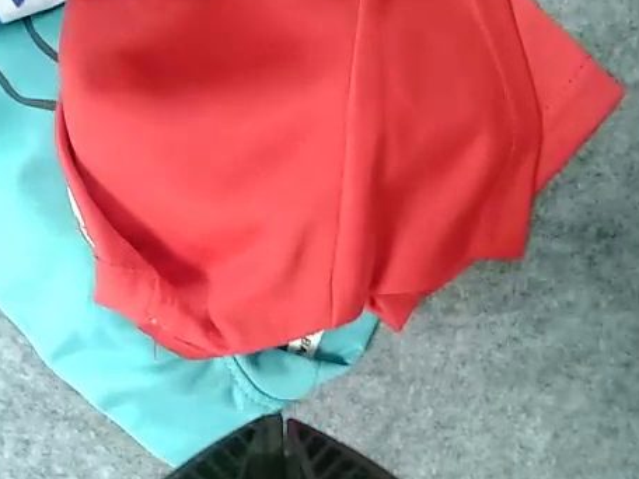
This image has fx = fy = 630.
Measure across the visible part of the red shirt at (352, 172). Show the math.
Actual size ≈ 15.6 cm
Opposite edges: (65, 172), (554, 172)
Size in pixels = 554 − 65 = 489 px
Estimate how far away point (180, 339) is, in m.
0.166
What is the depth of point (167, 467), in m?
0.251
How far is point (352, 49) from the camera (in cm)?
16.7
